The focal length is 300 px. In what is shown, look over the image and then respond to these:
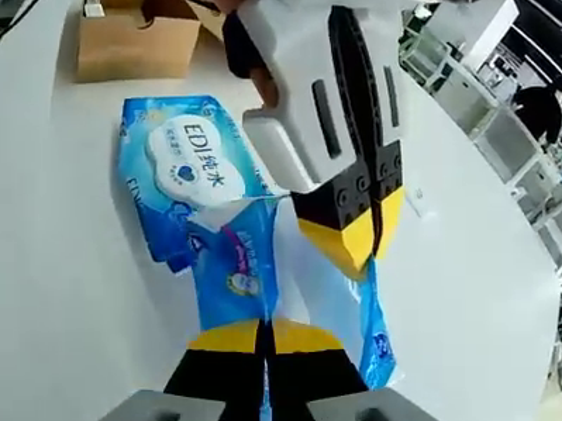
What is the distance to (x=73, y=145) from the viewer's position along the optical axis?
23.9 centimetres

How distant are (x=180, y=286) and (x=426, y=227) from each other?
0.348m

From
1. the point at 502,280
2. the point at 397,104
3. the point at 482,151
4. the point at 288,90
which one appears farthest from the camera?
the point at 482,151

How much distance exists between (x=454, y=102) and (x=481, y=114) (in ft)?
1.275

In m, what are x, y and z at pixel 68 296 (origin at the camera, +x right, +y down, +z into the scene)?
(-0.154, 0.066, 0.170)

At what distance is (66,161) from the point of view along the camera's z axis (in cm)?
22.6

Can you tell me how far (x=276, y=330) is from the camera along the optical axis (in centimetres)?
10.1

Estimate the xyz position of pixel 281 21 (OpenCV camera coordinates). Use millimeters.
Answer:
(1, -50, 68)

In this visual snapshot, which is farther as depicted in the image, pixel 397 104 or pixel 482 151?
pixel 482 151

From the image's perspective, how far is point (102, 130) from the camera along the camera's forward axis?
0.265 m

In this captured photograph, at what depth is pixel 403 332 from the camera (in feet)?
0.907

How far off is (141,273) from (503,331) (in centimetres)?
50.9

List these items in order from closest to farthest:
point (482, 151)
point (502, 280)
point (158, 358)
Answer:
point (158, 358) < point (502, 280) < point (482, 151)

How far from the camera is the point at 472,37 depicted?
3780 mm

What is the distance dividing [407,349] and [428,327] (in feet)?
0.160

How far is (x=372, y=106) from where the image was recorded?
10.8 centimetres

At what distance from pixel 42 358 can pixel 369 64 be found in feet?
0.846

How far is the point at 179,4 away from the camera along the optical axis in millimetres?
354

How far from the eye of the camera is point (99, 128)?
263 millimetres

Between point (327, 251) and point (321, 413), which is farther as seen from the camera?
point (327, 251)

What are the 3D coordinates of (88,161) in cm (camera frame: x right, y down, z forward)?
(-18.4, -4.5, 23.8)

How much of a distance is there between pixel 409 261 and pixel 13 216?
1.392 ft

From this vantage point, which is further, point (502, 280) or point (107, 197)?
point (502, 280)
